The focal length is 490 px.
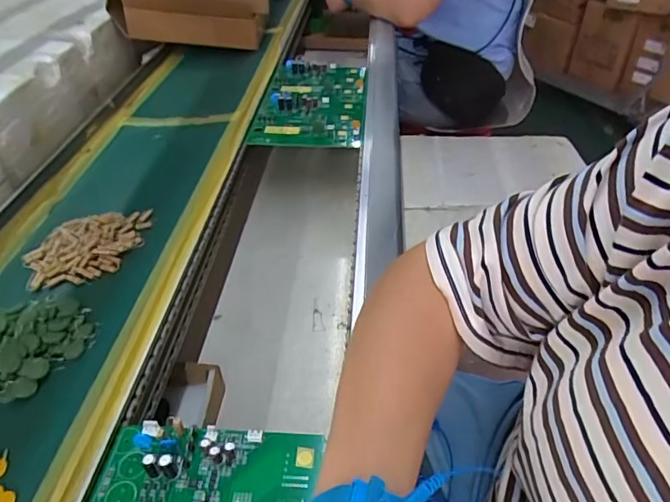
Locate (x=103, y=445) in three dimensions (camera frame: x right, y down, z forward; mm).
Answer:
(-161, 135, 351)

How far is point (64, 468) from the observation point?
33.1 cm

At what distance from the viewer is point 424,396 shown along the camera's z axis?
300 millimetres

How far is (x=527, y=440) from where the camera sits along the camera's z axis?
29.2cm

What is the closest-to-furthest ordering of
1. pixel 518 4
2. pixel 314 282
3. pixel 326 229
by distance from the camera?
pixel 314 282
pixel 326 229
pixel 518 4

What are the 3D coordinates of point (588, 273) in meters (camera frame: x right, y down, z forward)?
(0.143, 0.013, 0.272)

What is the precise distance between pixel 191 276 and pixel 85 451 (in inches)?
7.44

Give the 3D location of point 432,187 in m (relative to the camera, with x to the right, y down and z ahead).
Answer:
(0.195, -0.127, 0.981)

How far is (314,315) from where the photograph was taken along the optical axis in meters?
0.576

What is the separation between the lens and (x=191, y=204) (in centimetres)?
51.8

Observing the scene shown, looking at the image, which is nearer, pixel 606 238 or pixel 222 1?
pixel 606 238

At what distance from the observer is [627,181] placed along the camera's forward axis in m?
0.259

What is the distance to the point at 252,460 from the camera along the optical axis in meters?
0.345

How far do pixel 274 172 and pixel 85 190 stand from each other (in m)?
0.265

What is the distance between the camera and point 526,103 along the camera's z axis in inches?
52.31

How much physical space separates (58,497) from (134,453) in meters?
0.049

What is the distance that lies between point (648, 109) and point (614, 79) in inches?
16.23

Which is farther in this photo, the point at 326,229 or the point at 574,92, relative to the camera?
the point at 574,92

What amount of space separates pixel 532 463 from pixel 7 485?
0.327m

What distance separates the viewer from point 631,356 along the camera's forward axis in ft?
0.773

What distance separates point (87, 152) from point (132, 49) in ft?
1.179

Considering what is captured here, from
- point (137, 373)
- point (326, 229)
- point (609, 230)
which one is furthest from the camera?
point (326, 229)

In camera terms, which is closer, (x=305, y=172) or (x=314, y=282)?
(x=314, y=282)
